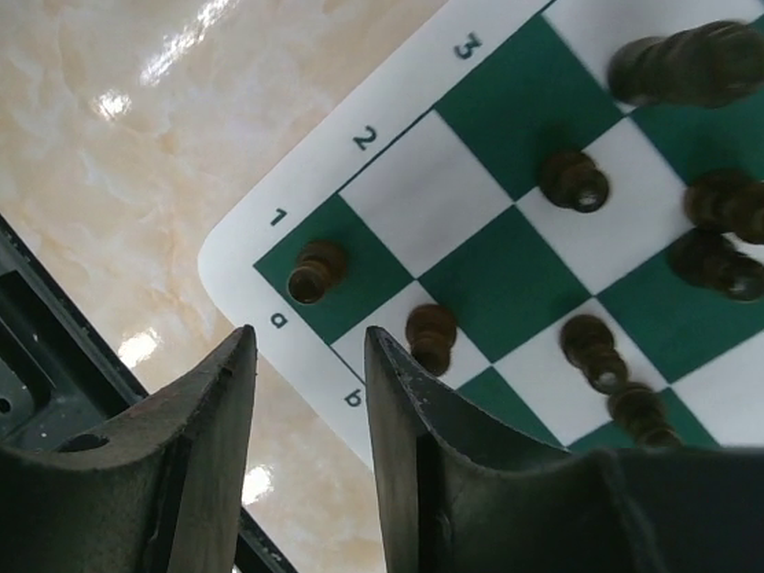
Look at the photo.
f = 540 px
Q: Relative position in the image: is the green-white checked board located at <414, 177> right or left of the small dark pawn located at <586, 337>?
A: left
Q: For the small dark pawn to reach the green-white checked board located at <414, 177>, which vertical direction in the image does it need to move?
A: up
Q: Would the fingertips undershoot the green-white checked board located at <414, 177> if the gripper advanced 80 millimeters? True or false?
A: false
